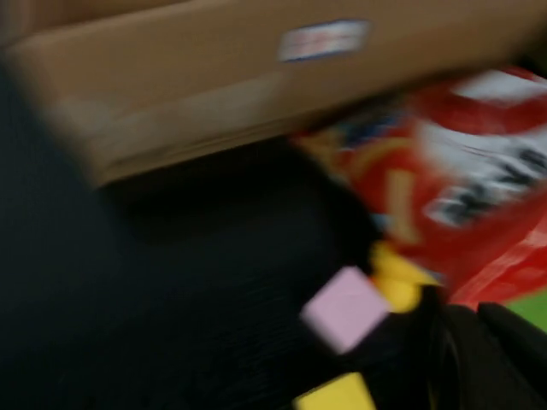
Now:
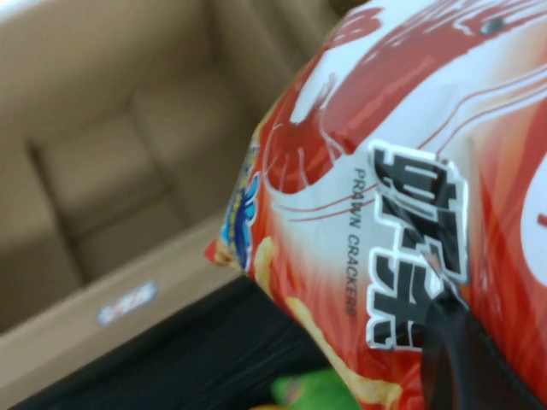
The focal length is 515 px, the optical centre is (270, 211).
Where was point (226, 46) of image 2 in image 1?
out of view
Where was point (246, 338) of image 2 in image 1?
hidden
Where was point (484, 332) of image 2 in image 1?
on the gripper
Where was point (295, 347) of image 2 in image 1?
hidden
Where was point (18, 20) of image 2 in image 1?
out of view
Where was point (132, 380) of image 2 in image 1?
[243, 199]
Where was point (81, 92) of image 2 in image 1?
out of view
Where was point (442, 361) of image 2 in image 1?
on the gripper
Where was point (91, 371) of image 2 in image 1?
[198, 181]
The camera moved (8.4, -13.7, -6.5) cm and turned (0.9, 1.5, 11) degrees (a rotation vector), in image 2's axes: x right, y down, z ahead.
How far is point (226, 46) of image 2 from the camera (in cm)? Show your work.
Match in image 1: out of view, so can't triangulate
Estimated depth ~ 46.2 cm
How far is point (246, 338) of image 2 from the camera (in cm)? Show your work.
Match in image 1: hidden, so can't triangulate
Estimated depth ~ 43.4 cm
